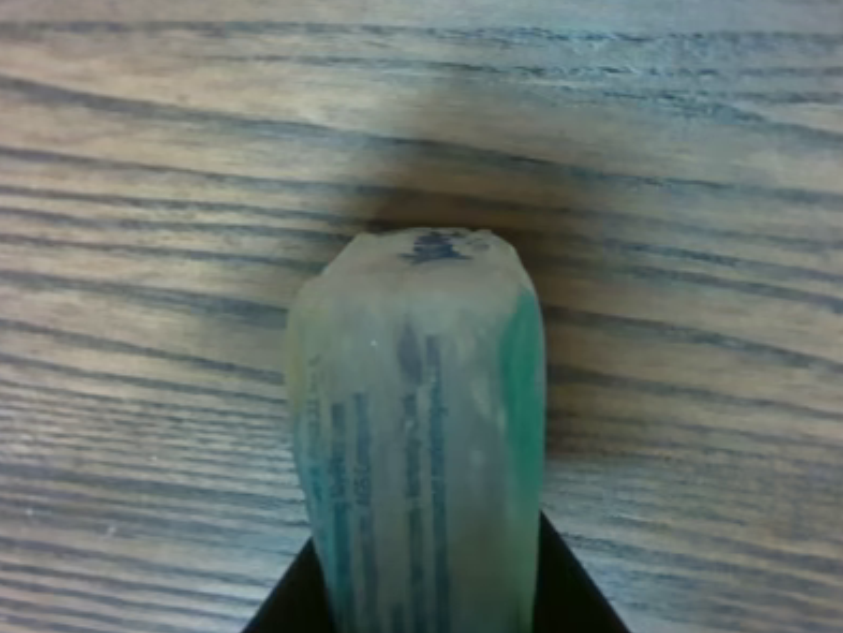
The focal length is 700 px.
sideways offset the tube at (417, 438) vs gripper Left 0.4 cm
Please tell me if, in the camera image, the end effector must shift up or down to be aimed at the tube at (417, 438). Up
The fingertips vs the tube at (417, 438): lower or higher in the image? Lower
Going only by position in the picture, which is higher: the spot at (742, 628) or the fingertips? The fingertips
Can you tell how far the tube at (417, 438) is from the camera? 6.7 cm
